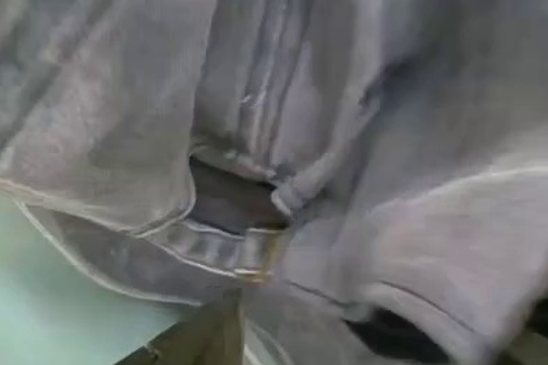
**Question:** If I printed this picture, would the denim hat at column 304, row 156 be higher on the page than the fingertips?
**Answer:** yes

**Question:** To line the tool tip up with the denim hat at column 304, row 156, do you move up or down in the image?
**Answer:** up

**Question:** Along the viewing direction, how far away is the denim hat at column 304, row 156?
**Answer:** 11.8 centimetres

